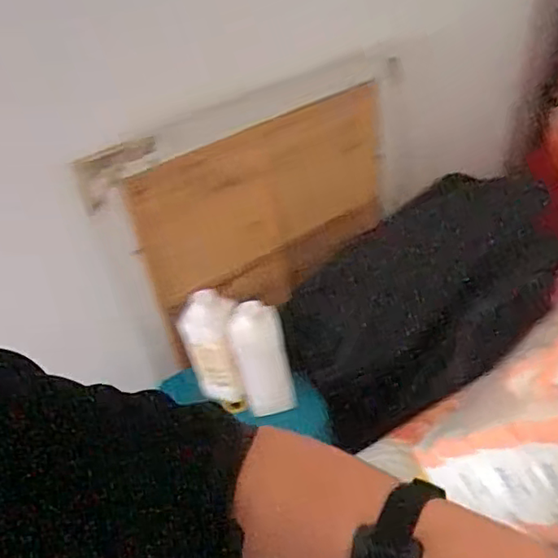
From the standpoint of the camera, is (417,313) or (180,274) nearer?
(417,313)

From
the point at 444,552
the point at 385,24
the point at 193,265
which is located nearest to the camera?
the point at 444,552

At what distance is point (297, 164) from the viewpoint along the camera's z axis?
4.425ft

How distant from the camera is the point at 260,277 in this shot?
140.7cm

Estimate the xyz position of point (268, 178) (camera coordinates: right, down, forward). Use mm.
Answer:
(-23, -210, 1337)

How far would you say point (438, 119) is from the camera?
1473 millimetres

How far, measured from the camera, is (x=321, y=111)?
1.294m

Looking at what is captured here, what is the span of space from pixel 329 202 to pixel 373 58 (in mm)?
315

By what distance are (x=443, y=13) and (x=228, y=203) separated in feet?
1.890

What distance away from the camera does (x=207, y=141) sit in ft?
3.996

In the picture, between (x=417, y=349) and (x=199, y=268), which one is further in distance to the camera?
(x=199, y=268)

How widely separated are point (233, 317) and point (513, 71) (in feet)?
2.982

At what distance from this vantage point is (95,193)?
1149 mm

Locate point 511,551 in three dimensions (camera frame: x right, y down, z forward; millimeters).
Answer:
(117, 137, 303)

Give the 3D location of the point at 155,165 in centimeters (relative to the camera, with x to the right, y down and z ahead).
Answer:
(-23.2, -21.2, 120.3)

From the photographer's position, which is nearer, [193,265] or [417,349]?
[417,349]

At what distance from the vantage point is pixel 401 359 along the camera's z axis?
126.2 centimetres

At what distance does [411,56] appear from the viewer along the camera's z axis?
1352 mm

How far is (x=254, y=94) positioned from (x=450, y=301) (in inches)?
22.24

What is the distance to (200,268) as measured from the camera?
1.420 metres

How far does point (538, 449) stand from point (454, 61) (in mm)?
963

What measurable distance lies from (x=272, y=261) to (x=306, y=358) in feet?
0.806

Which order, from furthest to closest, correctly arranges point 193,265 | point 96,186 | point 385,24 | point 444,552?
point 193,265 > point 385,24 > point 96,186 > point 444,552
